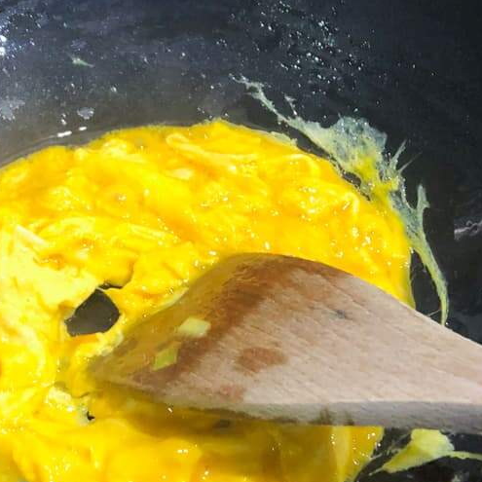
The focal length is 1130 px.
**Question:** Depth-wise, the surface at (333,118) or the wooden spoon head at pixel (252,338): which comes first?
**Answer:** the wooden spoon head at pixel (252,338)

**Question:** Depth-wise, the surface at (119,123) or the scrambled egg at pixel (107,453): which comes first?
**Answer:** the scrambled egg at pixel (107,453)

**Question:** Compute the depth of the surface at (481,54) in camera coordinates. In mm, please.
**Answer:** 324 mm

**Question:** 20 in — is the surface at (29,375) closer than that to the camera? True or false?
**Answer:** true

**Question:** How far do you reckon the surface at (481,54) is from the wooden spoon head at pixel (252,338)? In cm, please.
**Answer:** 11.2 cm

